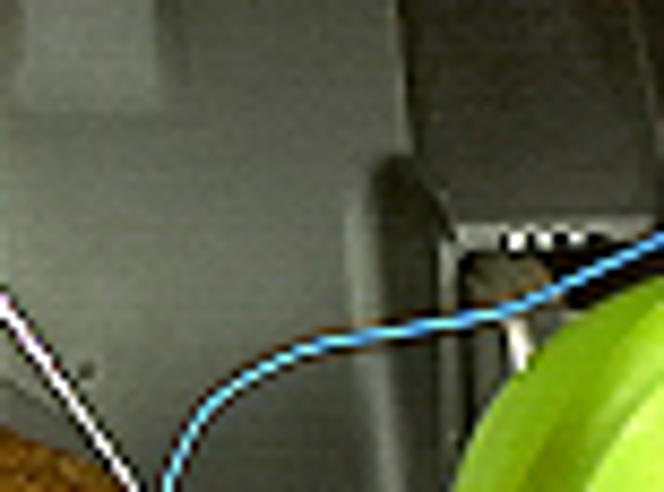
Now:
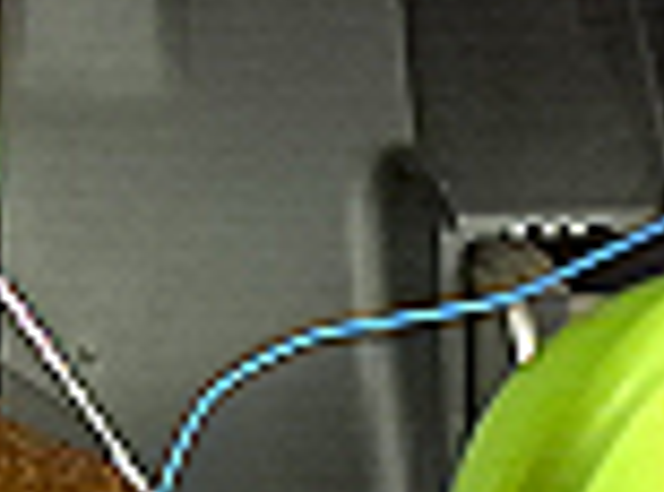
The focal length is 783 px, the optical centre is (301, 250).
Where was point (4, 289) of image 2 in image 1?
moved
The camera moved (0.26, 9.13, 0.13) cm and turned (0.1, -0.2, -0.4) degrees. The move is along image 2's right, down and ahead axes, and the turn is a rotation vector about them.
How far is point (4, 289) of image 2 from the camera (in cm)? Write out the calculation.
Match in image 1: it moved, so can't triangulate
Estimated depth: about 38.8 cm
